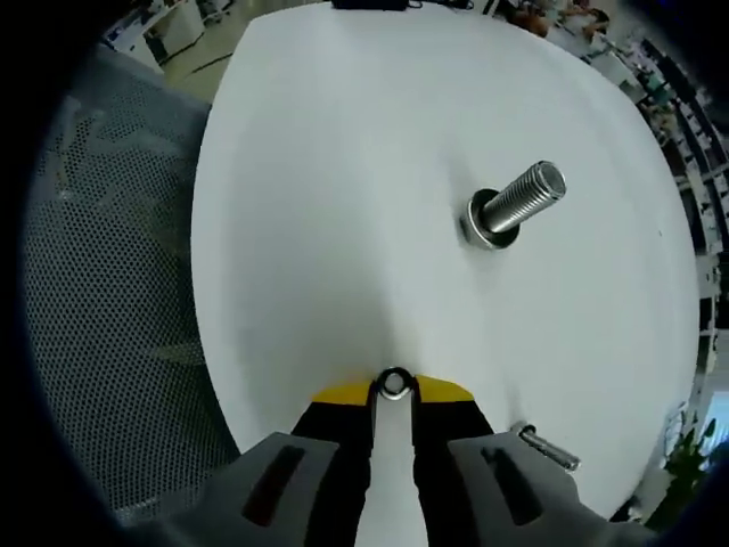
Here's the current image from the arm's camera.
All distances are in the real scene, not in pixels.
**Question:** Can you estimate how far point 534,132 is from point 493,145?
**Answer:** Best guess: 7.0cm.

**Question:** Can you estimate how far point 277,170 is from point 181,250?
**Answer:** Best guess: 8.8cm.

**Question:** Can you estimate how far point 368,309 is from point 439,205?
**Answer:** Best guess: 7.7cm.

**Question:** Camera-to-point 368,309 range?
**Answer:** I'd say 13.0cm.

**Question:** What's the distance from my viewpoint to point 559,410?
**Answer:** 13.3cm from the camera.

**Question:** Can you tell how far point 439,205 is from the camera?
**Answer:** Somewhere near 14.4cm.

